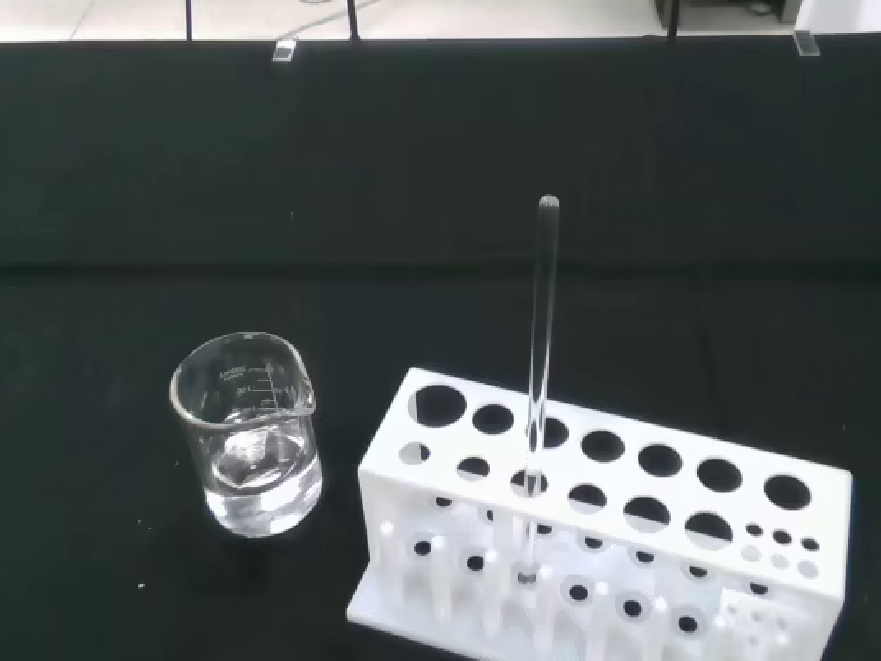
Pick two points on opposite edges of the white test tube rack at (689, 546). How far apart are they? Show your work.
Physical size ~ 22.7 cm
Opposite edges: (361, 493), (841, 606)
Apparent size = sqrt((841 - 361)**2 + (606 - 493)**2) = 493 px
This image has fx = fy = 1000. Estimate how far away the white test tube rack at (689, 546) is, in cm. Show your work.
Depth = focal length * physical size / apparent size = 1000 * 22.7 / 493 = 46.0 cm
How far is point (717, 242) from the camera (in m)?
0.742
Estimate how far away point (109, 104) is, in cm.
89.2
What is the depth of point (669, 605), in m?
0.506
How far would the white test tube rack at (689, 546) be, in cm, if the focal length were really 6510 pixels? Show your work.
Depth = focal length * physical size / apparent size = 6510 * 22.7 / 493 = 299.8 cm
